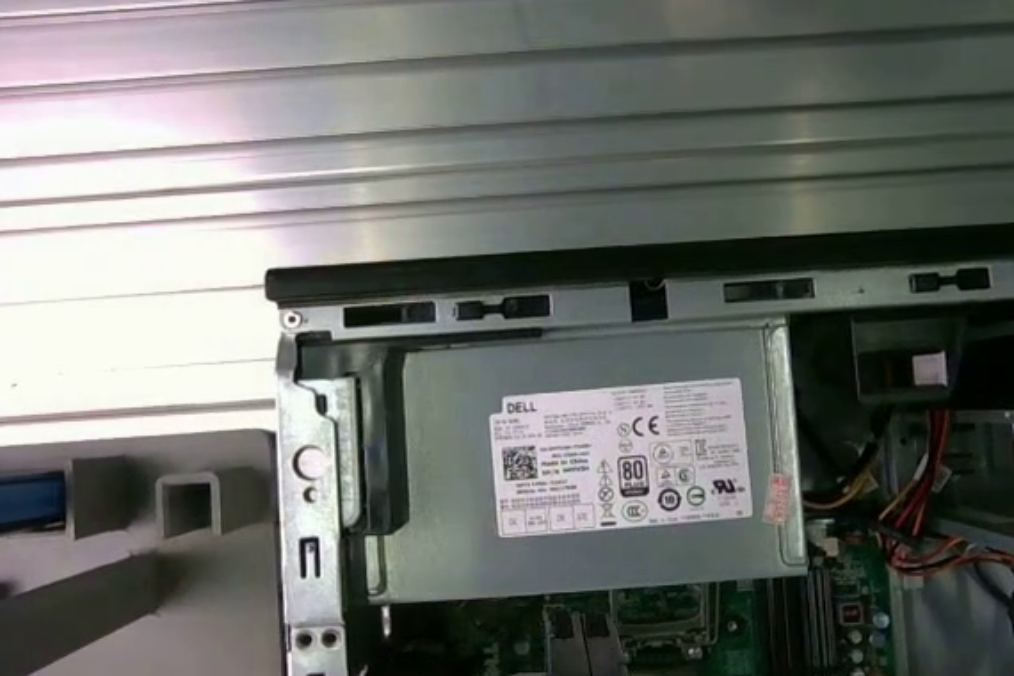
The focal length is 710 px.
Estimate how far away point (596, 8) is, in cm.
38.5
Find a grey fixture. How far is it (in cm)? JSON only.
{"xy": [166, 507], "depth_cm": 32.9}
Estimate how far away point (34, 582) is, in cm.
36.2
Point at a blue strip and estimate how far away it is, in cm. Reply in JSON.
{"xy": [8, 500], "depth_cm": 29.6}
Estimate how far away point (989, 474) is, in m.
0.359
